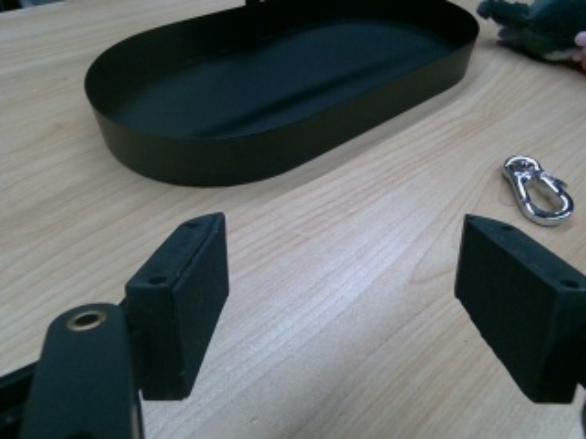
Question: Compute the depth of the spot at pixel (187, 385) in camera coordinates.
[A] 12.2 cm [B] 7.4 cm
Answer: B

Question: Compute the depth of the bench located at (343, 275) in camera coordinates.
[A] 17.3 cm [B] 8.3 cm [C] 5.8 cm [D] 12.0 cm
Answer: A

Question: Compute the depth of the spot at pixel (323, 158) in camera coordinates.
[A] 12.1 cm [B] 43.7 cm [C] 6.4 cm [D] 23.0 cm
Answer: D

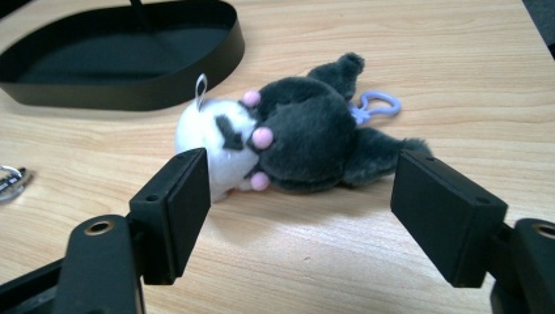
Question: Compute the depth of the lilac clip located at (372, 106) in camera coordinates.
[A] 7.7 cm [B] 20.1 cm [C] 12.4 cm [D] 32.6 cm
Answer: B

Question: Compute the depth of the spot at pixel (79, 64) in camera coordinates.
[A] 33.7 cm [B] 22.3 cm [C] 14.7 cm
Answer: A

Question: Compute the depth of the plush located at (295, 139) in camera coordinates.
[A] 6.4 cm [B] 14.0 cm
Answer: B

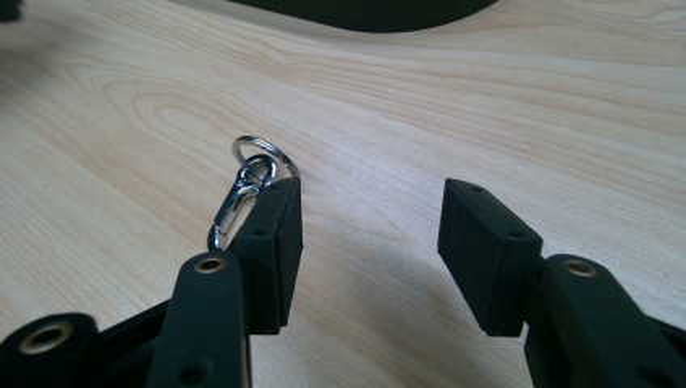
Question: Compute the depth of the clasp located at (246, 189) in camera coordinates.
[A] 14.1 cm [B] 46.8 cm [C] 85.1 cm [D] 25.7 cm
Answer: A

Question: Compute the depth of the spot at pixel (296, 296) in camera coordinates.
[A] 12.4 cm [B] 8.7 cm
Answer: A

Question: Compute the depth of the spot at pixel (131, 231) in camera coordinates.
[A] 15.1 cm [B] 8.5 cm
Answer: A

